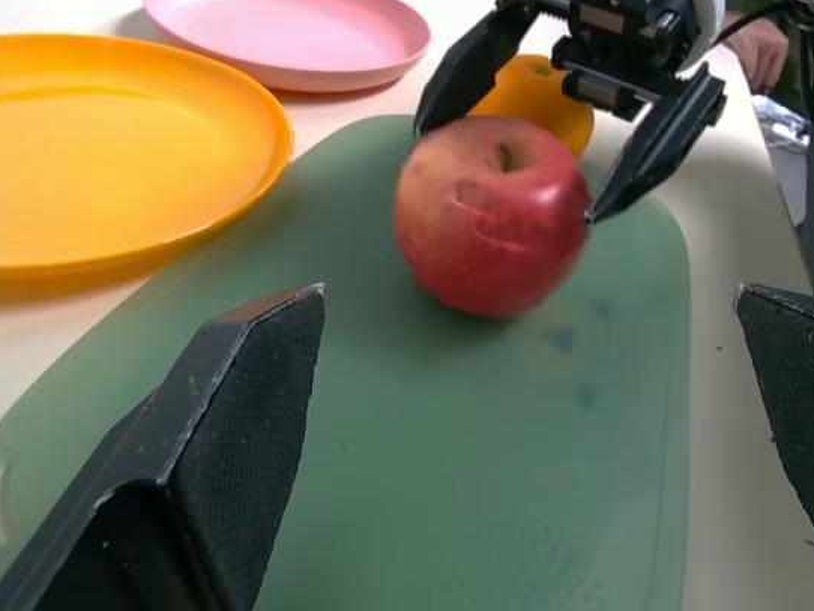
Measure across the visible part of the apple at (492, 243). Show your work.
Physical size: about 7.8 cm
Endpoints: (492, 117), (492, 316)
Size in the image = 316 - 117 = 199 px
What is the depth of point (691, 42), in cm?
23.1
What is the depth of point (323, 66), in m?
0.41
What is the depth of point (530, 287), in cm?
22.2
